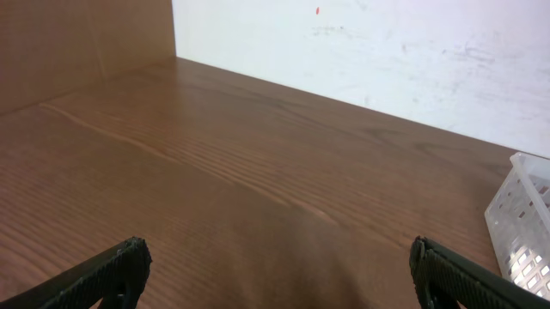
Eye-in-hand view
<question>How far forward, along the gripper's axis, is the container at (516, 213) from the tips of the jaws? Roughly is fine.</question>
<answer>17 cm</answer>
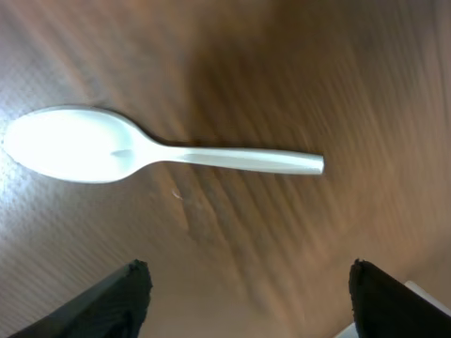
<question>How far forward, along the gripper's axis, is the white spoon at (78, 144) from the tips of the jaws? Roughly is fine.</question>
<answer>7 cm</answer>
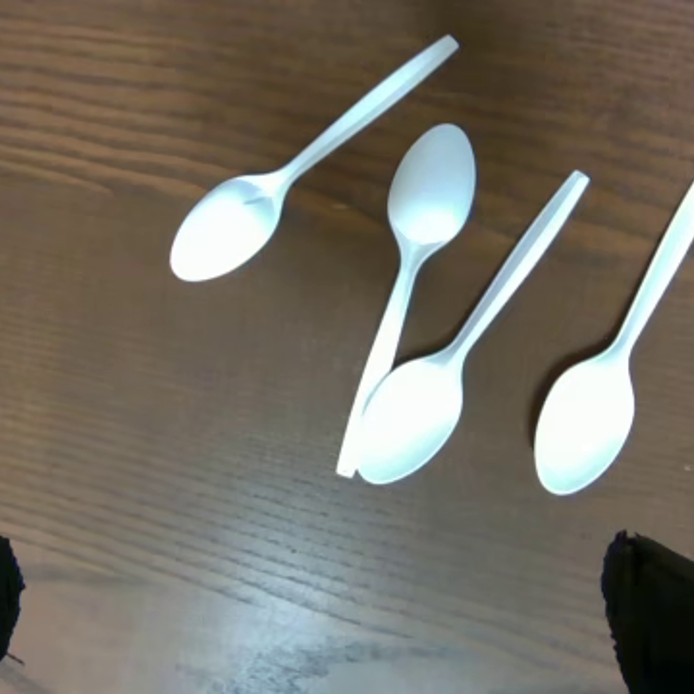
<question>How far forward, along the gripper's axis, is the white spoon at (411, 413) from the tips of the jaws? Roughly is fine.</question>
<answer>17 cm</answer>
